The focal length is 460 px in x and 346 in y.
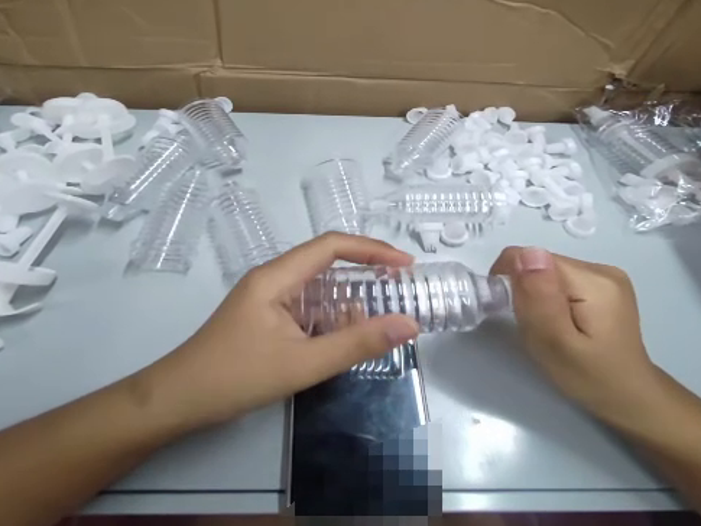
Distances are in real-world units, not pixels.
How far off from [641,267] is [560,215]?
0.075 metres

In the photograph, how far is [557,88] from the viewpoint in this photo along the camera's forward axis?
1.403 feet

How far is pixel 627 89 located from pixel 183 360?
49.6cm

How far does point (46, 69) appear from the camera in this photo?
1.296 feet

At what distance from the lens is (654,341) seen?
0.347 meters

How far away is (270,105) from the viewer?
0.436 metres

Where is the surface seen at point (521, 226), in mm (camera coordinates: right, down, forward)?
(141, -40, 383)

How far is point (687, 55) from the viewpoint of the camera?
379 mm

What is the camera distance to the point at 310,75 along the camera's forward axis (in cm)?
40.5

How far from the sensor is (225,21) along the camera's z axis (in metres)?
0.354

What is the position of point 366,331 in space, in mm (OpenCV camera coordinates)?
(6, 35, 209)

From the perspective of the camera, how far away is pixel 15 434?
9.07 inches

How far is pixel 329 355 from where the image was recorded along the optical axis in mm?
208

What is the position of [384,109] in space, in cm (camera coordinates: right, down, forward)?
(3.6, -20.8, 44.3)

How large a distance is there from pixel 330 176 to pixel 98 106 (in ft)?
0.790

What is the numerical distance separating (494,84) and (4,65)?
492 millimetres

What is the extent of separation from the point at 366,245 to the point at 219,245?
0.525 ft
